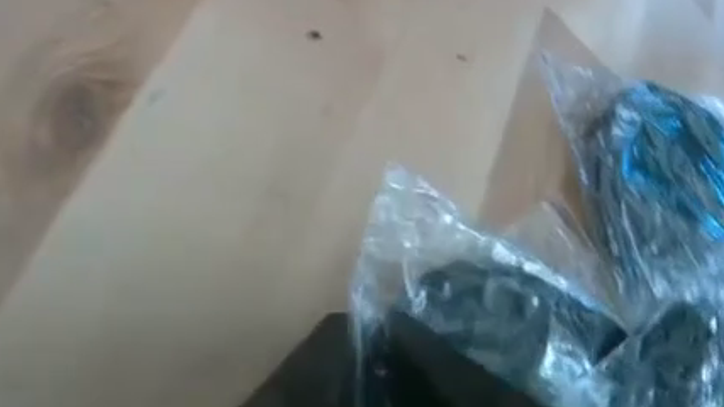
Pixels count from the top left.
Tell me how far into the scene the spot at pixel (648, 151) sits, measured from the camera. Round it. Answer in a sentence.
It's roughly 20 cm from the lens.
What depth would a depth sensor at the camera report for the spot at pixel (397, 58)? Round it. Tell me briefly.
Roughly 15 cm.
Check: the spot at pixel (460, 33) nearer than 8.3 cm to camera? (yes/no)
no
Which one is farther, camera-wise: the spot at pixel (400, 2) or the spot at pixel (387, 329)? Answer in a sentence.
My answer is the spot at pixel (400, 2).
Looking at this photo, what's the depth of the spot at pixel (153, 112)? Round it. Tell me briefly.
11 cm or so.
